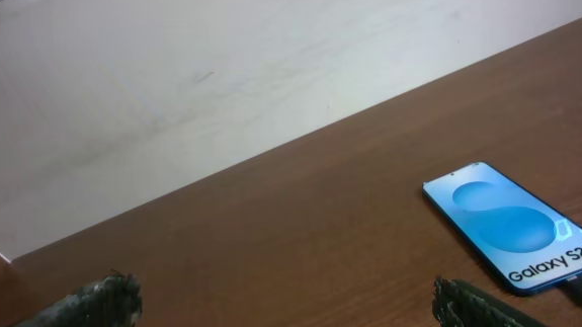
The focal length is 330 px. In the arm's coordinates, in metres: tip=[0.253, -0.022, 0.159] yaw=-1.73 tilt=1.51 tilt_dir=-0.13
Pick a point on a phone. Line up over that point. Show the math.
Phone: pixel (533, 246)
Going straight down, the gripper lands: below the image
Gap right in the image ≈ 0.140 m
Gap up in the image ≈ 0.132 m
Image right, in the arm's axes = (cos(yaw), sin(yaw)) = (cos(-1.73), sin(-1.73)) = (-0.159, -0.987)
Image up, in the arm's axes = (-sin(yaw), cos(yaw)) = (0.987, -0.159)
Move = gap right × image right + gap up × image up = 0.140 × (-0.159, -0.987) + 0.132 × (0.987, -0.159) = (0.108, -0.159) m
New position = tip + move = (0.253, -0.022) + (0.108, -0.159) = (0.361, -0.181) m
Distance to move = √(0.108² + (-0.159)²) = 0.192 m
Lined up before moving (within 0.02 m)? 0.192 ≥ 0.02, so no
